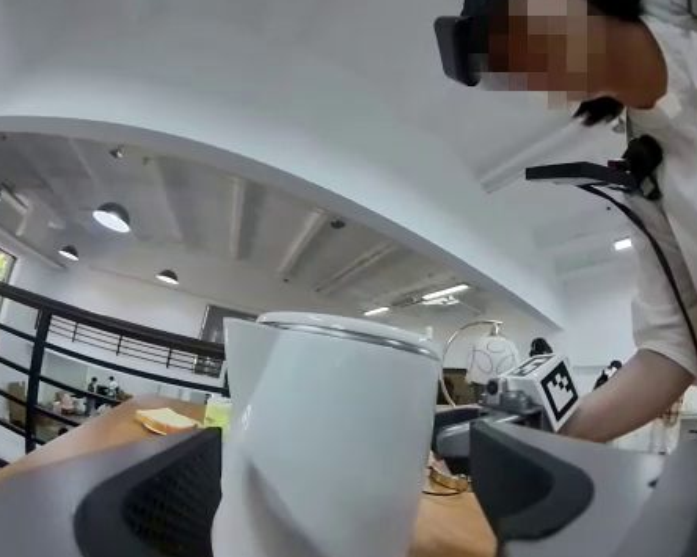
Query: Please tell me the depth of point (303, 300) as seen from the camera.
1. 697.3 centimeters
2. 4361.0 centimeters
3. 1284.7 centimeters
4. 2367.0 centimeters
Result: 1.
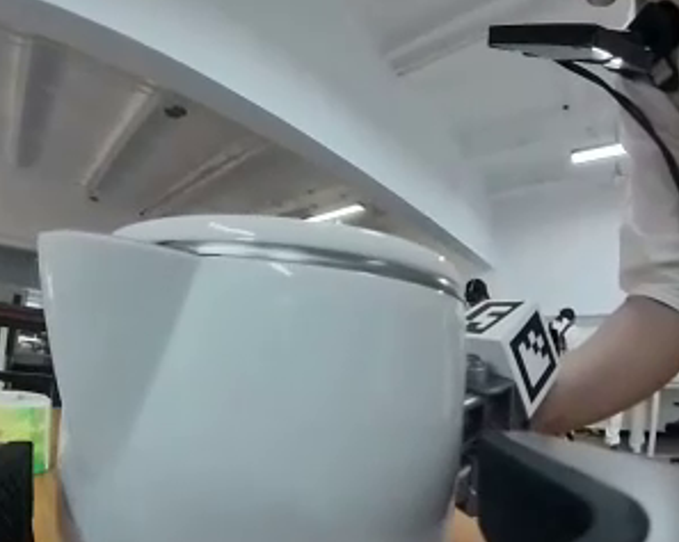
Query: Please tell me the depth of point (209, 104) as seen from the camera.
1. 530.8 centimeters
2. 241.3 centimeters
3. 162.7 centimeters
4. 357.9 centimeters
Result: 3.
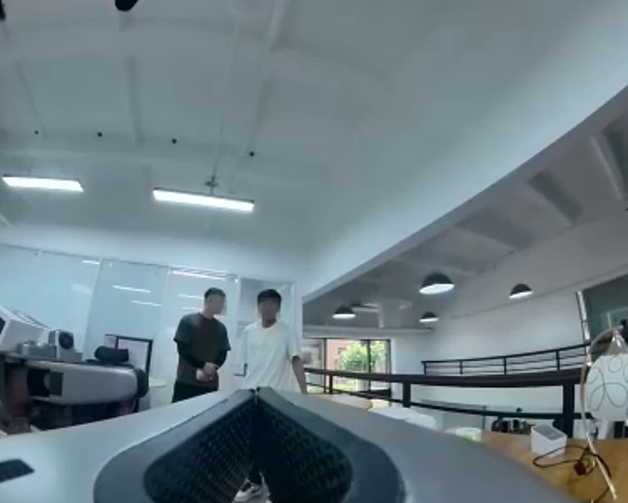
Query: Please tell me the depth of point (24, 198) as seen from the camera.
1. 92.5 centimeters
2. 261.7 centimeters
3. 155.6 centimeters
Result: 2.
